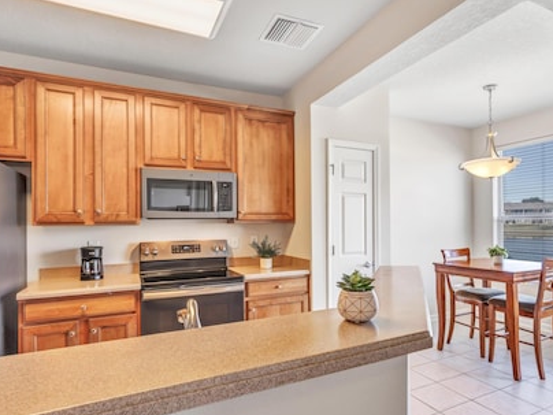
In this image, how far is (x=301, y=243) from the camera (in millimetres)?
3371

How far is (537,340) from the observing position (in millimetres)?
2817

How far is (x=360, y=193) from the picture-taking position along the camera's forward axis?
340cm

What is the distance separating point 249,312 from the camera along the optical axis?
299 centimetres

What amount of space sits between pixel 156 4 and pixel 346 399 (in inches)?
91.2

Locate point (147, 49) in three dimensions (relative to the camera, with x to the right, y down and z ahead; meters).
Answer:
(-0.92, -1.14, 2.85)

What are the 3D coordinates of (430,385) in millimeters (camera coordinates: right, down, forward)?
(1248, 1437, 2763)

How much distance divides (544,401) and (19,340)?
11.7 feet

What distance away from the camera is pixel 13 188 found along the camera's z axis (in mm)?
2544

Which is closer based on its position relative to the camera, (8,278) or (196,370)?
(196,370)

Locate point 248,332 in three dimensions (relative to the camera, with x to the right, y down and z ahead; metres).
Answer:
(-0.07, 0.34, 0.99)

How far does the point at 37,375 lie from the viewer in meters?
0.75

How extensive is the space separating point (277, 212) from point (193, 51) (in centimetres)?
150

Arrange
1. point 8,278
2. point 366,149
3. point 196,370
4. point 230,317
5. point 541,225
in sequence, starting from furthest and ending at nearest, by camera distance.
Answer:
1. point 541,225
2. point 366,149
3. point 230,317
4. point 8,278
5. point 196,370

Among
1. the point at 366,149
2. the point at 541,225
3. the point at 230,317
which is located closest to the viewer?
the point at 230,317

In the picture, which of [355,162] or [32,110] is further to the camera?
[355,162]

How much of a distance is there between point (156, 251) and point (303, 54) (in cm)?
202

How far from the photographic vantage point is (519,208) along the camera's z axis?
445 centimetres

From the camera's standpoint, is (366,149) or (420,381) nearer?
(420,381)

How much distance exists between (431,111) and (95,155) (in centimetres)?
361

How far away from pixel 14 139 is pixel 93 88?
2.09 ft

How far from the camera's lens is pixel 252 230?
365 cm

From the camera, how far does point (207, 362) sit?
2.60ft
